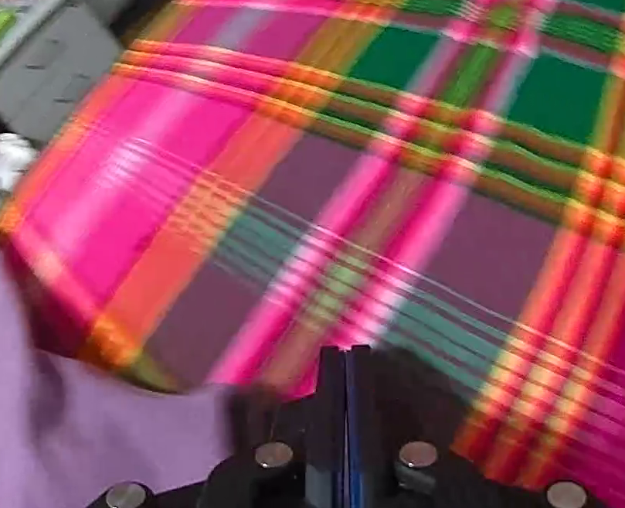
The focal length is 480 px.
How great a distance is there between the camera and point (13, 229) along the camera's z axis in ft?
0.811

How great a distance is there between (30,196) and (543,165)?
276 millimetres

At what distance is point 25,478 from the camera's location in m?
0.137

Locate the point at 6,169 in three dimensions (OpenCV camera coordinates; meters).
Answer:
(-0.724, -0.189, 0.936)

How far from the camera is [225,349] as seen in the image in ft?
0.506

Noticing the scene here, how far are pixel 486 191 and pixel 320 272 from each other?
60 mm

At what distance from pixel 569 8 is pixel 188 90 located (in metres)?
0.197

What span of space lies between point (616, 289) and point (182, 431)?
0.131m

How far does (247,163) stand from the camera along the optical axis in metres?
0.192

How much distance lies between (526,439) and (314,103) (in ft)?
0.503

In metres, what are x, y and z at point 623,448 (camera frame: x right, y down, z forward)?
(0.079, 0.051, 0.095)

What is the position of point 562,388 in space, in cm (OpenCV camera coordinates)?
(6.6, 3.6, 11.0)

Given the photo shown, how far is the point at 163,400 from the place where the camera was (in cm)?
13.5

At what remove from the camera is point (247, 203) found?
18.2 cm

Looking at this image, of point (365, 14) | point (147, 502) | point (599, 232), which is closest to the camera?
point (147, 502)

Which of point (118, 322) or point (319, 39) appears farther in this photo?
point (319, 39)

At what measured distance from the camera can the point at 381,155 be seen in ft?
0.554

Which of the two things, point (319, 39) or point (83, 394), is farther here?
point (319, 39)

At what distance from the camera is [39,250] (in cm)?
22.4

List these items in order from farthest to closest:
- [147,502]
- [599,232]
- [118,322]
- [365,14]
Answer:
[365,14]
[118,322]
[599,232]
[147,502]

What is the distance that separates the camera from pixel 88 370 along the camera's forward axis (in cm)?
15.9

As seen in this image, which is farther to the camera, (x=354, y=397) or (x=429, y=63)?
(x=429, y=63)

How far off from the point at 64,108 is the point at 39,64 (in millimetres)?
152
